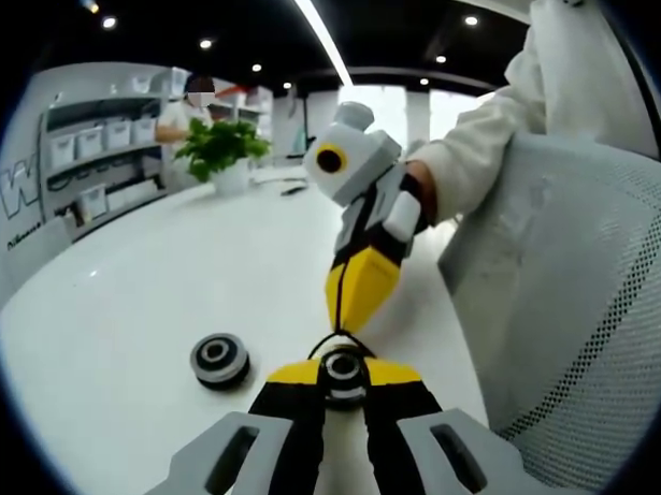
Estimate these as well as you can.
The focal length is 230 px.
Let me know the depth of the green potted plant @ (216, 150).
65.4 cm
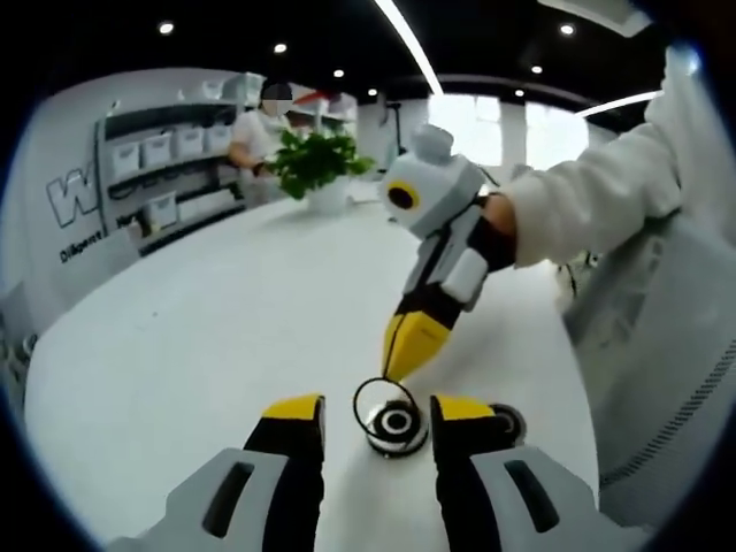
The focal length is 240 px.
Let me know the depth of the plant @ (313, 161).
67.3 cm
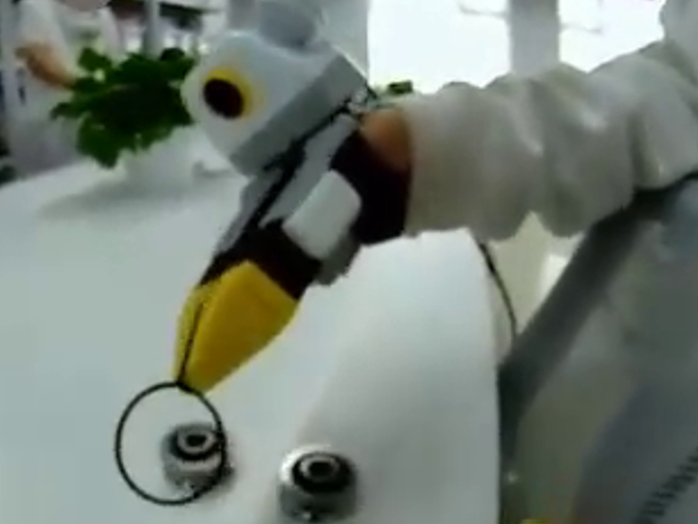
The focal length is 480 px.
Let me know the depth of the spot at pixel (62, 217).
73.2 cm
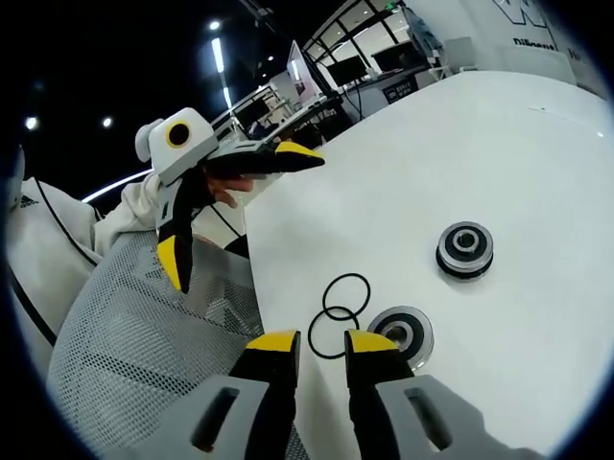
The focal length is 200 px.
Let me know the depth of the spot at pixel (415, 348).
8.6 cm
